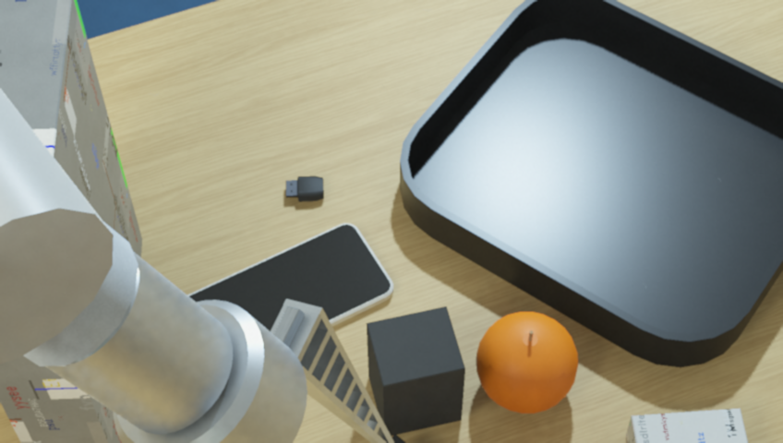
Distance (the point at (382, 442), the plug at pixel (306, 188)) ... 0.345 metres
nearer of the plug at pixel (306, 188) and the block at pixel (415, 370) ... The block
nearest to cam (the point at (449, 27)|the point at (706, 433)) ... The point at (706, 433)
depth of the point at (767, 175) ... 1.095 metres
